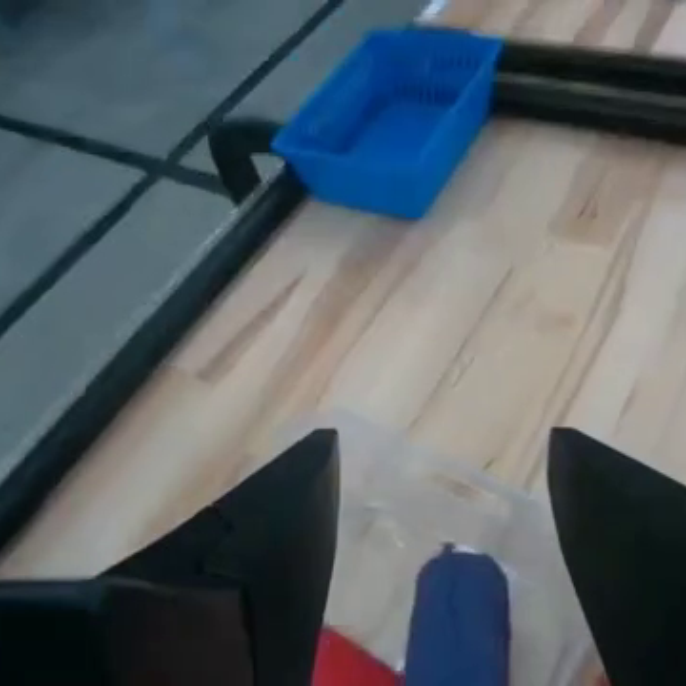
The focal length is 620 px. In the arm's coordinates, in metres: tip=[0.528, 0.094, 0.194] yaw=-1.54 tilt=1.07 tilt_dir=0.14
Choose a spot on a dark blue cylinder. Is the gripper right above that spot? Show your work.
Dark blue cylinder: at (458, 610)
Spot straight below the gripper: (503, 658)
Gap right in the image ~ -0.014 m
Gap up in the image ~ 0.017 m
Image right, in the arm's axes = (cos(yaw), sin(yaw)) = (cos(-1.54), sin(-1.54)) = (0.031, -1.000)
Image up, in the arm's axes = (-sin(yaw), cos(yaw)) = (1.000, 0.031)
Move = gap right * image right + gap up * image up = -0.014 * (0.031, -1.000) + 0.017 * (1.000, 0.031) = (0.017, 0.015) m
Target = tip + move = (0.528, 0.094) + (0.017, 0.015) = (0.545, 0.109) m
Length of the move = sqrt(0.017**2 + 0.015**2) = 0.023 m
Lined up (within 0.02 m)? 0.023 >= 0.02, so no
